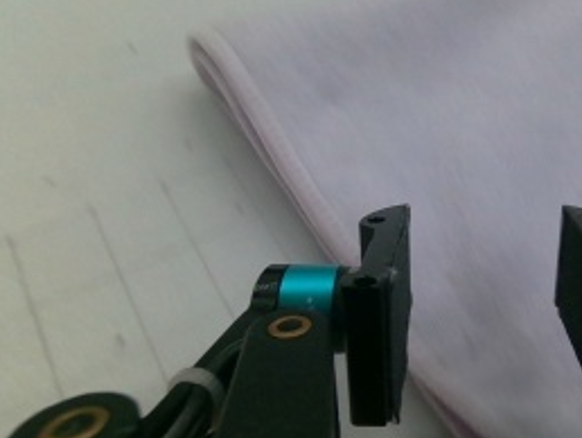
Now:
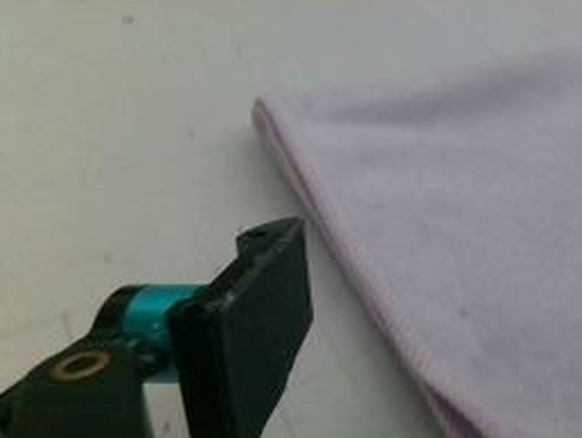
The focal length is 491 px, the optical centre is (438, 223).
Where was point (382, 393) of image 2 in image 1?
hidden
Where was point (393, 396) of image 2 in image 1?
hidden
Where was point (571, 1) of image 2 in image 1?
out of view
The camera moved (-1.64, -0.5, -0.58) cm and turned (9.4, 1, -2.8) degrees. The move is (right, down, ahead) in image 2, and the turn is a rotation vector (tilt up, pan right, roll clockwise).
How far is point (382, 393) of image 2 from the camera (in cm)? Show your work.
In image 1: hidden, so can't triangulate
Depth by eye: about 13.6 cm
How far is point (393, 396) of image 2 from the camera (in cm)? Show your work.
In image 1: hidden, so can't triangulate
Depth by eye: about 13.7 cm
